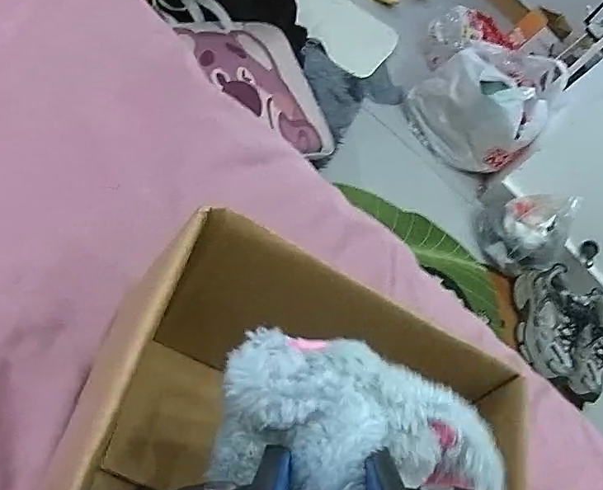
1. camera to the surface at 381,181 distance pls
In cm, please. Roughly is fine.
Close to 118 centimeters.
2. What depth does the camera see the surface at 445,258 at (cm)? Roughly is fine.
114 centimeters.
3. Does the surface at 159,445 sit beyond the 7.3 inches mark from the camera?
yes
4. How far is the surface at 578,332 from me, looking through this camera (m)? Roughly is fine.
1.10 meters or so.
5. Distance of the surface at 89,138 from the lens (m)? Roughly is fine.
The surface at 89,138 sits about 0.31 meters away.
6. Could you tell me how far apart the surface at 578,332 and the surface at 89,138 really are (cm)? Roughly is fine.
Looks like 105 centimeters.
